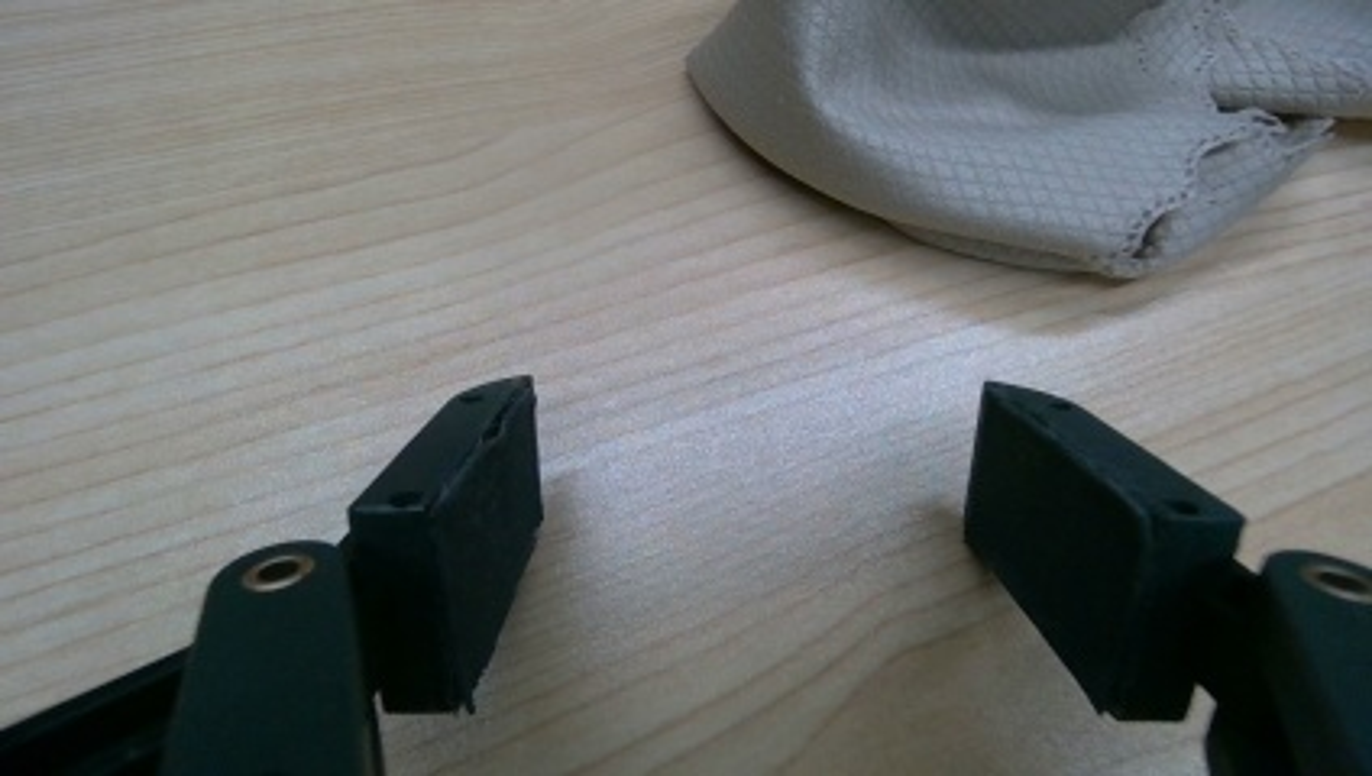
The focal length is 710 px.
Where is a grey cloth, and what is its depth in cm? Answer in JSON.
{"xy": [1011, 121], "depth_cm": 13.9}
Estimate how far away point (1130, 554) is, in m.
0.063
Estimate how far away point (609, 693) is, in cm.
9.3
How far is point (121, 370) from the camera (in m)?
0.118
